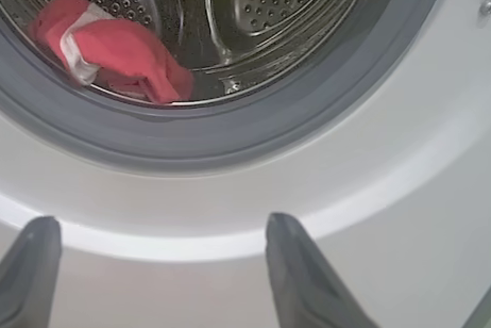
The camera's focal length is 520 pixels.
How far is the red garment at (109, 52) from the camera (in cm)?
43.7
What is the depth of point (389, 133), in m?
0.38
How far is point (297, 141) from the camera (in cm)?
39.5
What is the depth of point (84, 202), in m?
0.43
